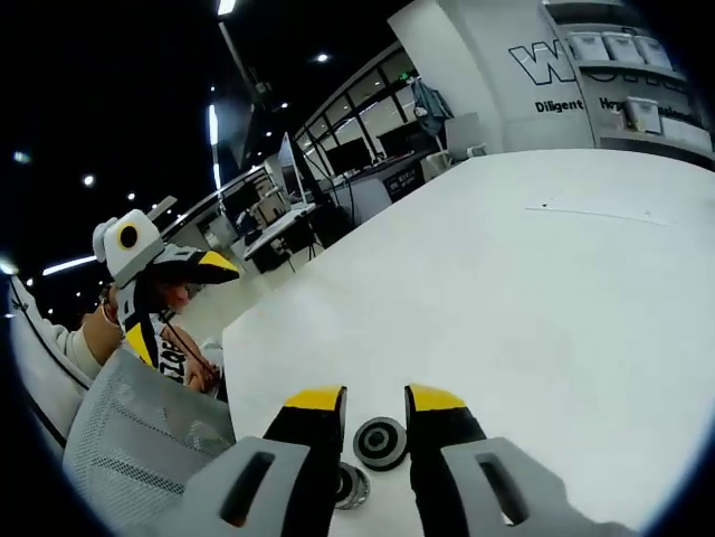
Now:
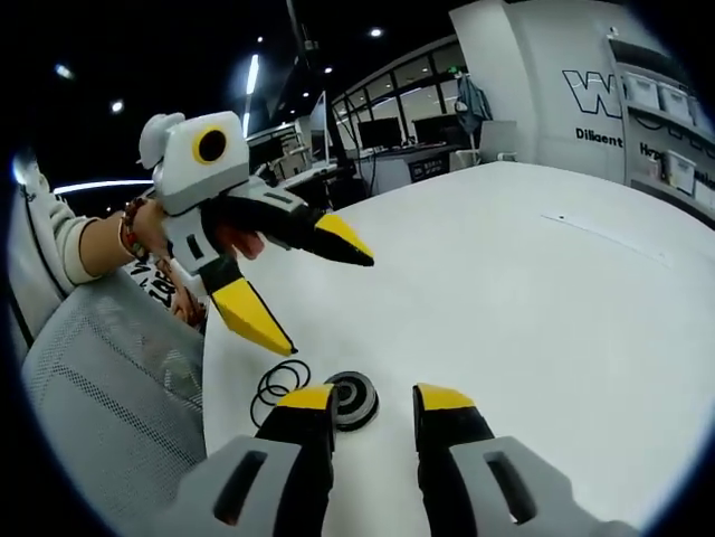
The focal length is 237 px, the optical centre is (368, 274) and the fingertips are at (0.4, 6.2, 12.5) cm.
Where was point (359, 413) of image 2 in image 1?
[393, 455]
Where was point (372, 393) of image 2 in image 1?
[402, 435]
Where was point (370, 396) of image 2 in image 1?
[400, 438]
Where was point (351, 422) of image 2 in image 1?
[388, 464]
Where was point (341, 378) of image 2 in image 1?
[373, 424]
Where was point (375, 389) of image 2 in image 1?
[404, 430]
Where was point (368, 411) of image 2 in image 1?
[401, 452]
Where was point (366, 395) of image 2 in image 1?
[398, 438]
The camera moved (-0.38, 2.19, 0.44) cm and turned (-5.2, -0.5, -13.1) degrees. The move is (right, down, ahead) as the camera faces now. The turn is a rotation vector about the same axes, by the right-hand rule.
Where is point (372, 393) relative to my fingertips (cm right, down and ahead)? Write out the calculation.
In image 1: (402, 435)
Lens distortion: too large to triangulate
Depth: about 14.6 cm
Right of the camera: about 0.3 cm
Down from the camera: about 8.0 cm
From the fingertips = (right, down, depth) - fingertips = (0.3, 8.0, 14.6) - (0.4, 6.2, 12.5) = (-0.1, 1.8, 2.1) cm
If I closed now, would that point be between the fingertips? no
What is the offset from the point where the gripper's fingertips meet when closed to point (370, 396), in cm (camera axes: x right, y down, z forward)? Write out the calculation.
In image 1: (400, 438)
Lens distortion: too large to triangulate
Depth: about 14.3 cm
Right of the camera: about 0.1 cm
Down from the camera: about 8.1 cm
From the fingertips = (right, down, depth) - fingertips = (0.1, 8.1, 14.3) - (0.4, 6.2, 12.5) = (-0.3, 1.9, 1.8) cm
If I closed now, would that point be between the fingertips? no
